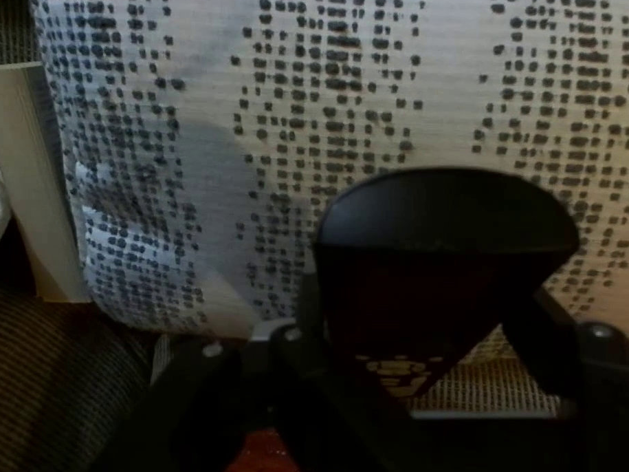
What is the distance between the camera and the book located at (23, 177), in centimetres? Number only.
34.2
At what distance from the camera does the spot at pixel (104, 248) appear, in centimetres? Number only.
32.0
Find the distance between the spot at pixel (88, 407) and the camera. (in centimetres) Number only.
37.9
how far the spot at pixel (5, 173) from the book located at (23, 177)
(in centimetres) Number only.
1.3
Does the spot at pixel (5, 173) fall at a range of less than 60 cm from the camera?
yep
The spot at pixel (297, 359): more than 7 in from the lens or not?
nope
